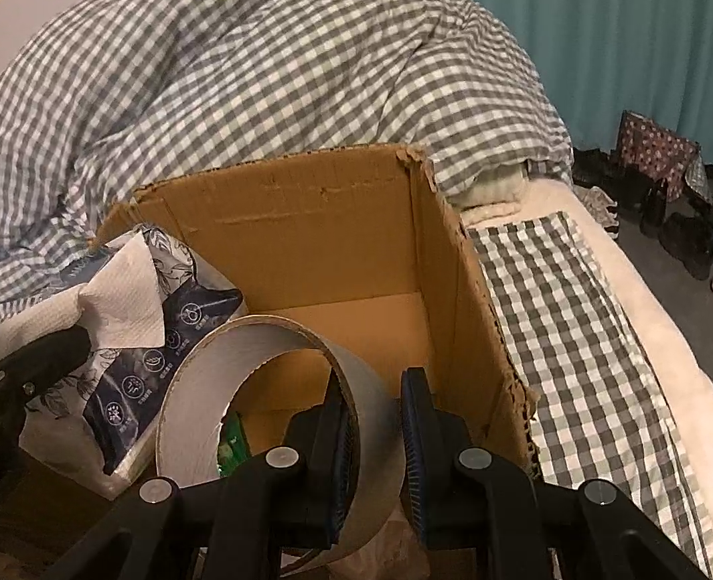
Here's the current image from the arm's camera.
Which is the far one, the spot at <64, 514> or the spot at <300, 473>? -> spot at <64, 514>
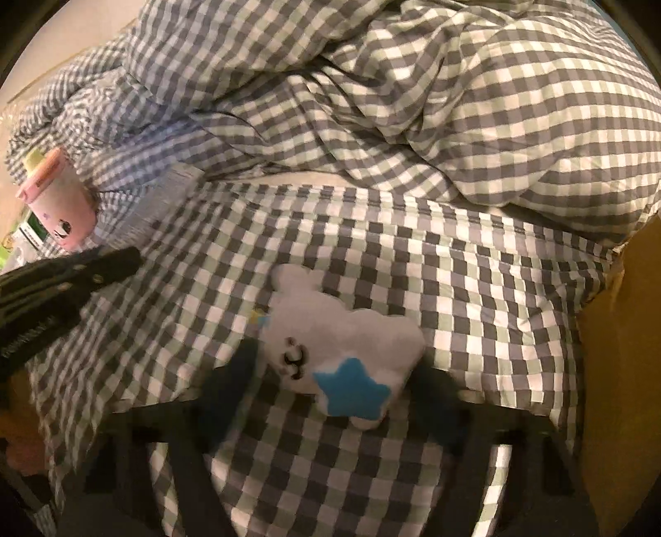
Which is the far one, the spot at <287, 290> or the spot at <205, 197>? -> spot at <205, 197>
